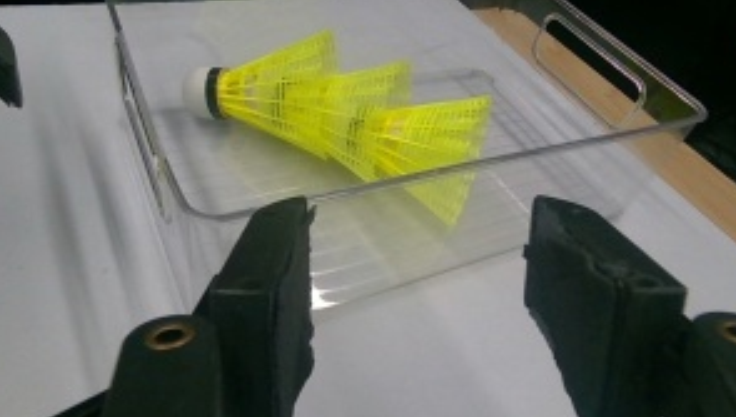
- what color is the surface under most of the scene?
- It's a white surface, with a strip of light wood showing at the right.
- Camera-wise, pixel (659, 290) or the shuttlecocks at (345, 108), which is closer? Return JSON.
- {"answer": "pixel (659, 290)"}
- I'm trying to figure out if pixel (238, 36) or pixel (597, 81) is closer to the camera. Which? Return JSON.
- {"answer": "pixel (238, 36)"}
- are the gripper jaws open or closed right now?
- They're open, with a wide gap between them.
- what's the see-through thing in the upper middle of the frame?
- It's a clear plastic bin with a handle cutout on its side.
